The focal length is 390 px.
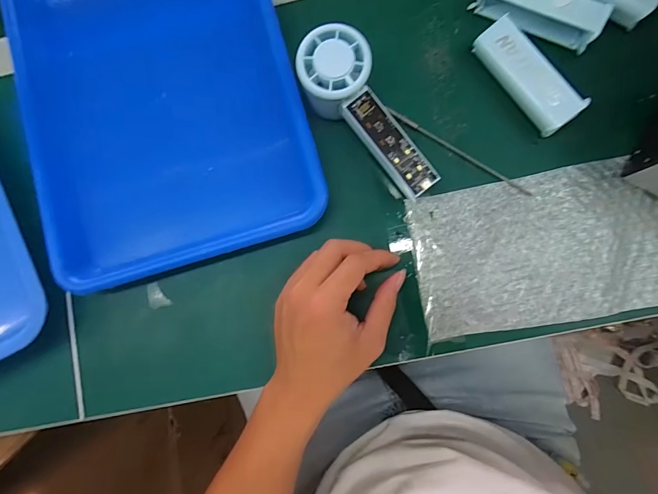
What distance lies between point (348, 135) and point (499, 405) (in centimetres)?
33.6

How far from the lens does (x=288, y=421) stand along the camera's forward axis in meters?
0.286

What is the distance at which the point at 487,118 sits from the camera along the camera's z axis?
0.346 meters

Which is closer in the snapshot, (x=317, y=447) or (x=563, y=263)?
(x=563, y=263)

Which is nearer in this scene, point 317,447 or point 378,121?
point 378,121

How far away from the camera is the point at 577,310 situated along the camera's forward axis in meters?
0.312

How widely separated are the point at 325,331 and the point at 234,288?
0.371 feet

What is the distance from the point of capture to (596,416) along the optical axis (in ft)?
3.204

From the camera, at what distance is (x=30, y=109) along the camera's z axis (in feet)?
1.177

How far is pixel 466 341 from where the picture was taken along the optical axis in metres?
0.325

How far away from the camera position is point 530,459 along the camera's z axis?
0.360 m

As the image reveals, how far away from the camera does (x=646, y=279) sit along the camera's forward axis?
1.033ft

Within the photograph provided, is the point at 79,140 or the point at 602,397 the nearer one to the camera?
the point at 79,140

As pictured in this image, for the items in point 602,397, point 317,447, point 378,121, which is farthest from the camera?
point 602,397

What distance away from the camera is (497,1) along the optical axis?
34.2cm

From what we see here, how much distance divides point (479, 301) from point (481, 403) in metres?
0.180

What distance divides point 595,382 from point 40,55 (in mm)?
1233

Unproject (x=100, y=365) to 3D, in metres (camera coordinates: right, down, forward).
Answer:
(-0.214, 0.110, 0.361)

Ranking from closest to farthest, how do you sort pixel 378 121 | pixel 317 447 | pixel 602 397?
pixel 378 121, pixel 317 447, pixel 602 397

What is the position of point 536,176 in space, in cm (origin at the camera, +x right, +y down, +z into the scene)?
(17.7, -6.0, 33.0)

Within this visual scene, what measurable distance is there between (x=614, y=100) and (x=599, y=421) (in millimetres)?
970

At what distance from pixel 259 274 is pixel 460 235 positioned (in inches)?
7.04

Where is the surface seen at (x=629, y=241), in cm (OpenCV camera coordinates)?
(24.3, -0.5, 31.4)
